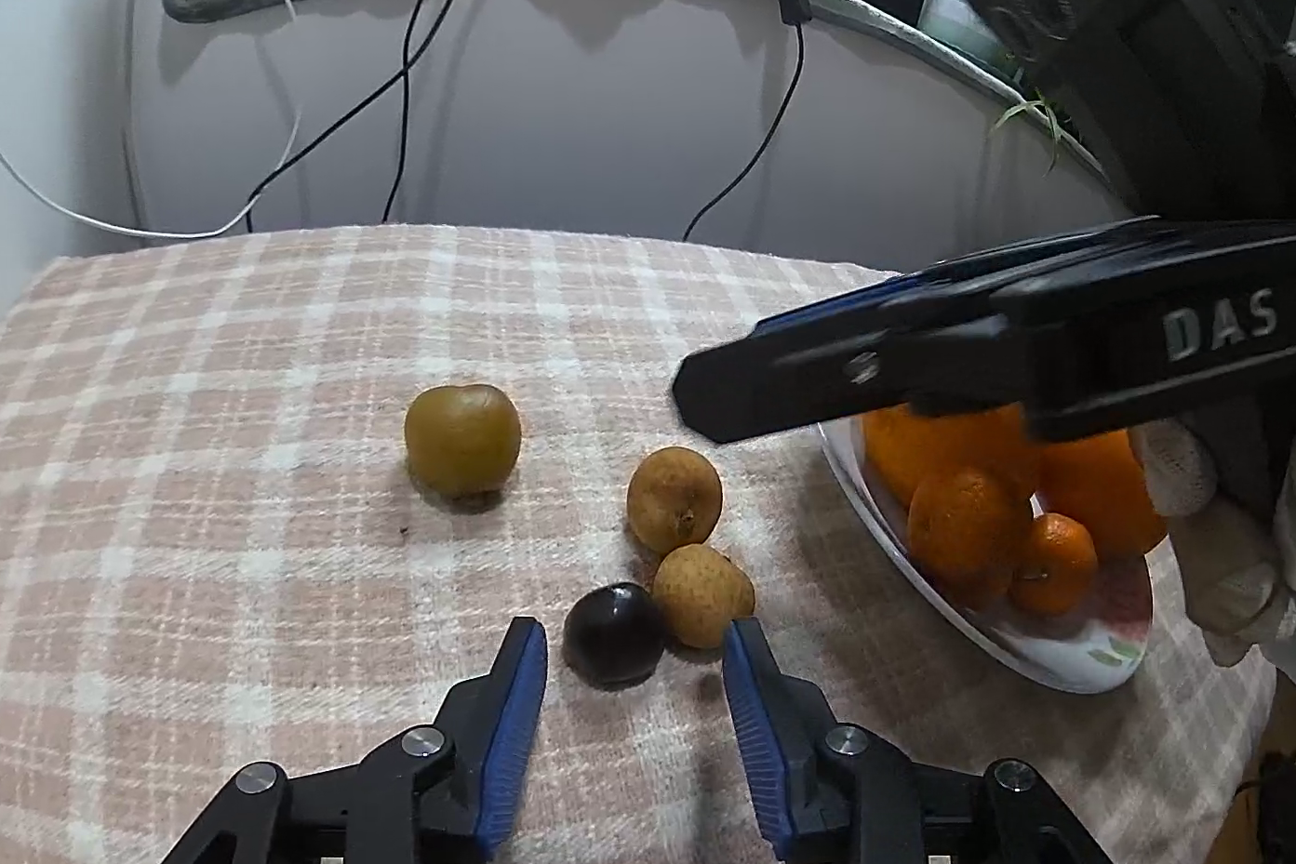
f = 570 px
If this image loads line by line from the bottom up, which of the small dark fruit at 613,631 or the yellow-green fruit at 463,439 appears on screen first?
the small dark fruit
Would pulling the tan fruit at 700,582 toward the yellow-green fruit at 463,439 mean dragging it to the left in the image?
yes
